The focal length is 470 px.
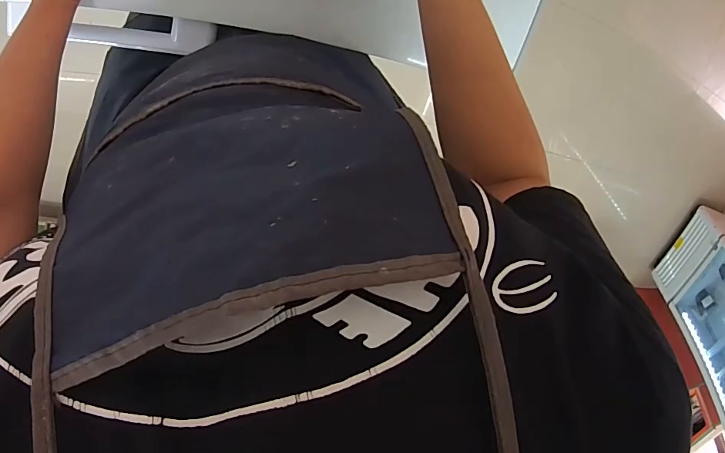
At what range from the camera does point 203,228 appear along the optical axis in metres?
0.186

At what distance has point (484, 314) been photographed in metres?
0.179

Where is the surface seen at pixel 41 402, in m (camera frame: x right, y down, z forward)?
(-0.117, 0.072, 0.142)

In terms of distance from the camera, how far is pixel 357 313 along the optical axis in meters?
0.188

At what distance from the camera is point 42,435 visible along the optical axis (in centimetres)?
13.6

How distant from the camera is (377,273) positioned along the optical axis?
166mm

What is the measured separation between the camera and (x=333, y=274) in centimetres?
16.1

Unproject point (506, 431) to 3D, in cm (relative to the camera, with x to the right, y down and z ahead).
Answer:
(5.9, 7.5, 16.1)

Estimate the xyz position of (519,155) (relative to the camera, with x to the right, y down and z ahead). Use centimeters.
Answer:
(15.7, -6.5, 44.2)

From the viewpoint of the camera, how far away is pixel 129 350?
5.86 inches

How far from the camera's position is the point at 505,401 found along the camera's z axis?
166 millimetres

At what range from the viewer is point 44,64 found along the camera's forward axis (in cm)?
36.0
